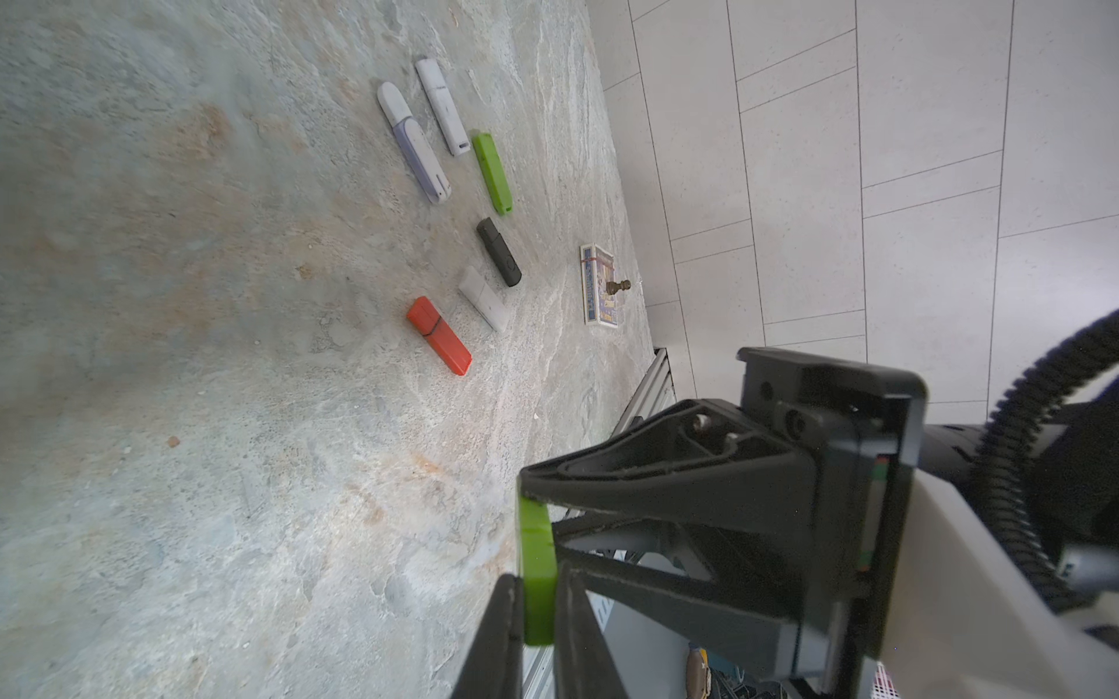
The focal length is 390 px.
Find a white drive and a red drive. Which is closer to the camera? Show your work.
White drive: at (475, 289), depth ≈ 28.3 cm
Red drive: at (425, 316), depth ≈ 23.8 cm
Depths: 23.8 < 28.3
Answer: red drive
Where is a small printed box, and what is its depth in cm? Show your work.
Pixel: (596, 260)
Edges: (596, 244), (602, 324)
Apparent size = √((602 − 596)² + (324 − 244)²) = 80 px
Physical size ≈ 8.6 cm
Distance = focal length × physical size ÷ apparent size = 390 × 8.6 ÷ 80 = 41.9 cm
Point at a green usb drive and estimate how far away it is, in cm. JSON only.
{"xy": [484, 141], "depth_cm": 29.9}
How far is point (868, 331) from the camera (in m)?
0.582
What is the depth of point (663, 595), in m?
0.118
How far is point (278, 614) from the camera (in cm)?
16.4
